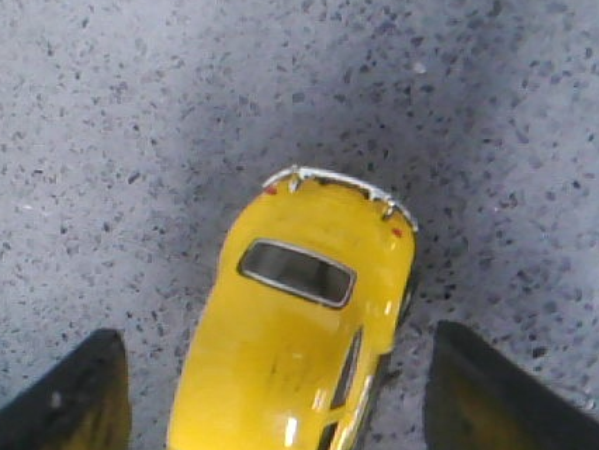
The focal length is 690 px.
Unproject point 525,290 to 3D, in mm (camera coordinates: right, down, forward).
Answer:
(54, 16, 169)

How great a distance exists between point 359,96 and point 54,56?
94 mm

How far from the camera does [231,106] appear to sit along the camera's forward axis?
18.8 centimetres

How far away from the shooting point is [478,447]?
0.088 meters

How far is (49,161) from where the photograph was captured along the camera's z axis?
0.672 feet

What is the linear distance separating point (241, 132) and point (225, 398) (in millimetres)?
75

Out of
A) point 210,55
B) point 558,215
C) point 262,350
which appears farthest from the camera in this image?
point 210,55

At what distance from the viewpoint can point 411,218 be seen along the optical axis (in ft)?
0.569

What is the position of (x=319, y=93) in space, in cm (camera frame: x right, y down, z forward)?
(0.5, -3.5, 18.1)

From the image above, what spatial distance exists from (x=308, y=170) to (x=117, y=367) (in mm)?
91

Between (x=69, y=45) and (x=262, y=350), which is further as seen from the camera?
(x=69, y=45)

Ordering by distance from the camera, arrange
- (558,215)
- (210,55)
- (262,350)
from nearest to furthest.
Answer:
(262,350), (558,215), (210,55)

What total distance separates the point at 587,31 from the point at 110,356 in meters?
0.131

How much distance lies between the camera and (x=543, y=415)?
0.287 feet

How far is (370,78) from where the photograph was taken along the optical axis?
17.8 centimetres

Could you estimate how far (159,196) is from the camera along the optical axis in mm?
195

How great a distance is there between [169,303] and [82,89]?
6.8 centimetres

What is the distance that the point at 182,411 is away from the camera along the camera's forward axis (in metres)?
0.150

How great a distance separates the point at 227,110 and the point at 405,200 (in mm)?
55

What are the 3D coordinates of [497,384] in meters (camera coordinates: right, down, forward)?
(0.027, 0.021, 0.095)

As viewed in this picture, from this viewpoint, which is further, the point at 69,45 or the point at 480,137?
the point at 69,45

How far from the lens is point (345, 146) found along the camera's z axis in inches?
7.08

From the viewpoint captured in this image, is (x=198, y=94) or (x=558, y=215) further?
(x=198, y=94)
